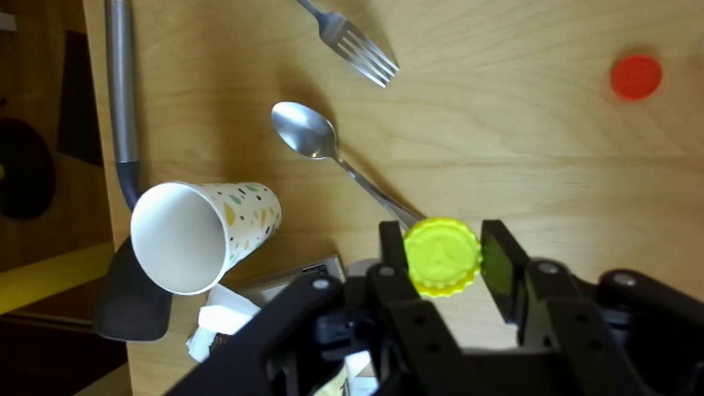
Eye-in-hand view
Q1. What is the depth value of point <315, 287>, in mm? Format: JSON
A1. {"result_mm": 117}

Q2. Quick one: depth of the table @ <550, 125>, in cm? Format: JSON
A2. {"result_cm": 35}

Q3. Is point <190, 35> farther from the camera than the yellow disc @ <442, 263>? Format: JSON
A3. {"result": true}

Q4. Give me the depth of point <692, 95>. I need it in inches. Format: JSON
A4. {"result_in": 12}

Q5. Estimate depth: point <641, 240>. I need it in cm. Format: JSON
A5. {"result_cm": 34}

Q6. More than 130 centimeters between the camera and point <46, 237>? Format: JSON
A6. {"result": true}

